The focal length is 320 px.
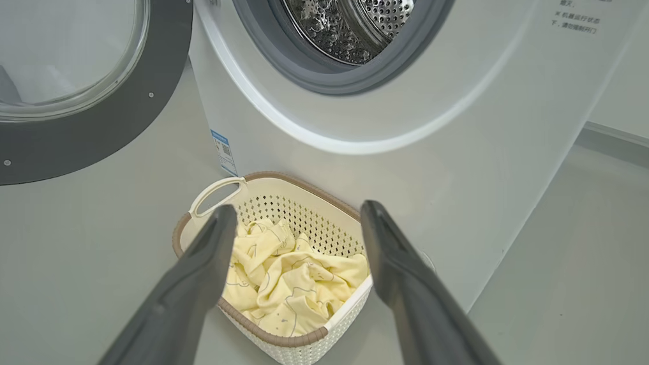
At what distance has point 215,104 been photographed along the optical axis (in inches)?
23.02

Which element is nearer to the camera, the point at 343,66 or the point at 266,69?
the point at 343,66

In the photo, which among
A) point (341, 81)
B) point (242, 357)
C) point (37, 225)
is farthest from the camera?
point (37, 225)

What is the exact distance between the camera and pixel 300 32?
418 mm

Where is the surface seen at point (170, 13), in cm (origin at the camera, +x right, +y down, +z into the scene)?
(-21.7, -24.0, 42.1)

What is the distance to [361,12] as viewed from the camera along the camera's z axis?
1.174ft

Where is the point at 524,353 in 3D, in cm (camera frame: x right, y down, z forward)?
(27.8, 23.8, 46.1)

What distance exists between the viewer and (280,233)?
523mm

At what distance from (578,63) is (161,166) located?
32.13 inches

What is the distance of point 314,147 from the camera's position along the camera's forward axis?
46.7 centimetres

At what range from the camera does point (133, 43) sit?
40.6 centimetres

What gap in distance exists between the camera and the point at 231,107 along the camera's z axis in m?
0.56

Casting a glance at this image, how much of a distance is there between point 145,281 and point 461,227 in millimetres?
505

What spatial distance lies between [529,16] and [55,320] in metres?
0.72

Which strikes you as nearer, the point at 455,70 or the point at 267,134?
the point at 455,70

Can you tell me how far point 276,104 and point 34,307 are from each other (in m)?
0.53

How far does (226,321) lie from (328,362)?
0.16 m

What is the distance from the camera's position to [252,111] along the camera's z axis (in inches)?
20.51

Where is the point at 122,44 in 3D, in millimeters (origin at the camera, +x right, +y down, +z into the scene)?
(-273, -187, 398)

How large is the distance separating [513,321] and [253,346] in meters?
0.39

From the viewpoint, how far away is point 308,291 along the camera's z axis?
1.377ft

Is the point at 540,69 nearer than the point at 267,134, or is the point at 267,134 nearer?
the point at 540,69

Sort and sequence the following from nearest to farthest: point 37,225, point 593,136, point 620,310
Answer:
1. point 620,310
2. point 37,225
3. point 593,136
